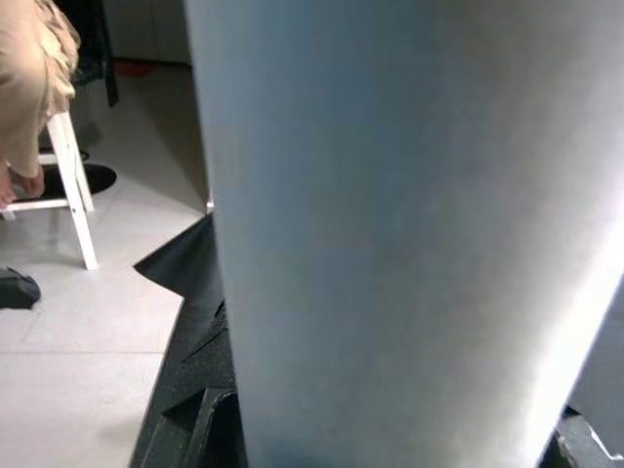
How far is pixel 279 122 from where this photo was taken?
0.04m

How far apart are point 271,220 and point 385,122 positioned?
0.69 inches

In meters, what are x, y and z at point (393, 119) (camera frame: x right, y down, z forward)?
(0.008, -0.011, 0.039)

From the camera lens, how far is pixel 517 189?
0.04 metres

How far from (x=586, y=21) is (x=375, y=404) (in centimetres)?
4.9

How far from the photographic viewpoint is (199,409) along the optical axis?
63mm

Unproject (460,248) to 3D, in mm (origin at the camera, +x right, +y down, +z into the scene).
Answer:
(16, 2, 44)

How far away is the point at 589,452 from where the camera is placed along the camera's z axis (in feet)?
0.20

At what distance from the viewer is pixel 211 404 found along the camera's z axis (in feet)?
0.20

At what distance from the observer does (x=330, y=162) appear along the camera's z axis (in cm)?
4.2

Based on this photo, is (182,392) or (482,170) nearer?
(482,170)

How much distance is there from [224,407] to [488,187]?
5.1cm

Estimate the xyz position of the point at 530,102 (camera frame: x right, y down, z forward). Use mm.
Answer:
(21, -12, 38)

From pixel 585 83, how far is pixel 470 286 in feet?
0.08

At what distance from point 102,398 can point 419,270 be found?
1.06 meters

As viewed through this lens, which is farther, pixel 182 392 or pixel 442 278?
pixel 182 392

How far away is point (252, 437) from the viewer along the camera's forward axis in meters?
0.06

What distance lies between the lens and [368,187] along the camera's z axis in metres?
0.04

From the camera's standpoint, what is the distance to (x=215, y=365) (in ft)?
0.23

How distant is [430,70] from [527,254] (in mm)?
23
